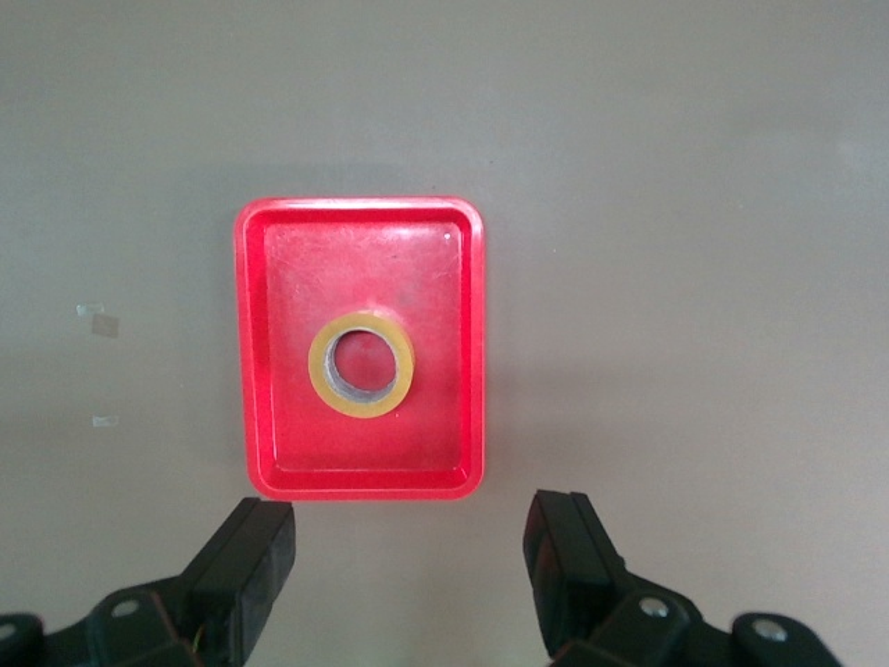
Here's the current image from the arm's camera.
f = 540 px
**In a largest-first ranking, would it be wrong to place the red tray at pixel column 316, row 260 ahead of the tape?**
no

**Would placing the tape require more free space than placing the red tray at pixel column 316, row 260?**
no

